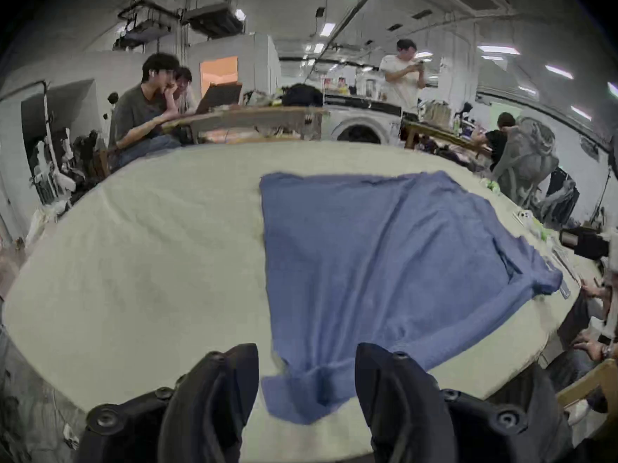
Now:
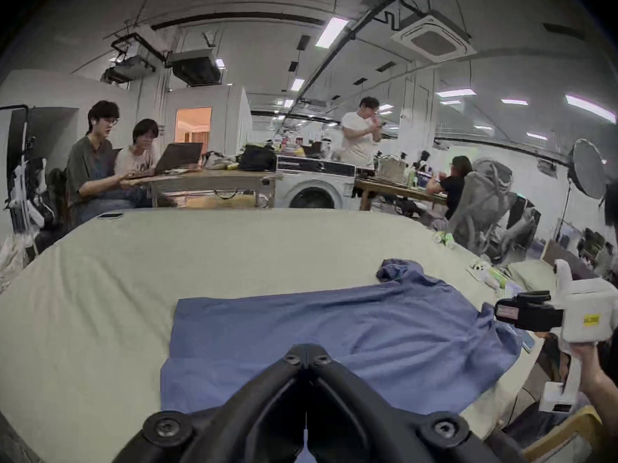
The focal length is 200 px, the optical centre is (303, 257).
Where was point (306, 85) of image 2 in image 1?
[336, 30]
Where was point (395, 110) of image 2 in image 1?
[434, 58]
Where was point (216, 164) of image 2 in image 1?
[259, 101]
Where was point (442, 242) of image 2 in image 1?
[489, 187]
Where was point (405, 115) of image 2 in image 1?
[446, 65]
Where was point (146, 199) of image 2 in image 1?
[188, 139]
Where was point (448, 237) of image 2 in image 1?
[494, 184]
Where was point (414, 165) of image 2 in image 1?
[457, 115]
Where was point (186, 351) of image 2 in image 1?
[283, 240]
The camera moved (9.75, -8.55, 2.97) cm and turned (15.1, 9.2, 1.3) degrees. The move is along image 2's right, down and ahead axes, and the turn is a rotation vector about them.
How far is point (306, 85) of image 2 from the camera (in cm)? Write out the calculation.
In image 1: (336, 30)
Lens distortion: too large to triangulate
Depth by eye ≈ 534.5 cm
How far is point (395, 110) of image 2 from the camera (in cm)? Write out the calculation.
In image 1: (434, 58)
Lens distortion: too large to triangulate
Depth by eye ≈ 538.0 cm
